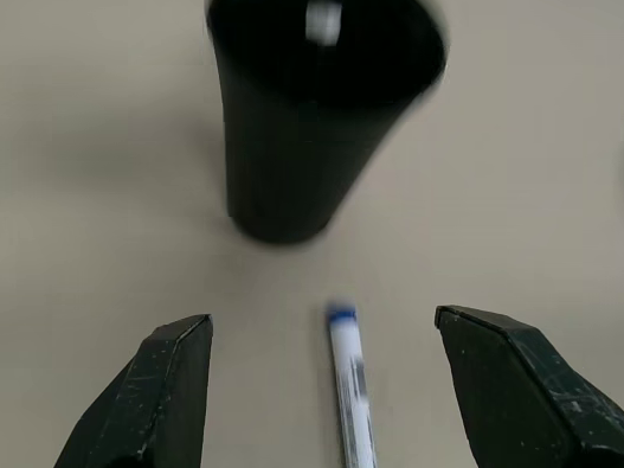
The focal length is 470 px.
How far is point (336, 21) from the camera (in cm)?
18.7
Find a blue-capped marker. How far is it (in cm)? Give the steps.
Pixel: (354, 423)
Opposite edges: (341, 433), (372, 429)
Size in pixels = √((372 − 341)² + (433 − 429)²) = 31 px
True size ≈ 1.5 cm
Depth = focal length × true size ÷ size in pixels = 470 × 1.5 ÷ 31 = 22.7 cm
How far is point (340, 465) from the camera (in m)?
0.219
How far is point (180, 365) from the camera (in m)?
0.075
